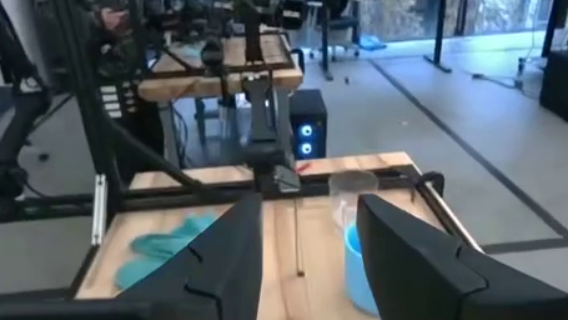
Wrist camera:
<question>Order the crumpled teal cloth seen at 165,245 and the surface at 207,76 by distance to the camera: which is closest?</question>
<answer>The crumpled teal cloth seen at 165,245</answer>
<question>Which one is more distant from the lens: the surface at 461,168 or the surface at 536,273?</question>
<answer>The surface at 461,168</answer>
<question>Not the pixel distance, the real one: how far is the surface at 270,289 from the crumpled teal cloth seen at 165,245?</question>
<answer>0.23 metres</answer>
<question>What's the distance to the surface at 398,79 from the camera position?</question>
<answer>4.37 metres</answer>
<question>Estimate the distance between the camera and the surface at 481,61.</question>
<answer>4.40 metres</answer>
<question>Could you tell me how far apart the surface at 431,96 and the surface at 481,61 really are?</question>
<answer>1.02 metres</answer>
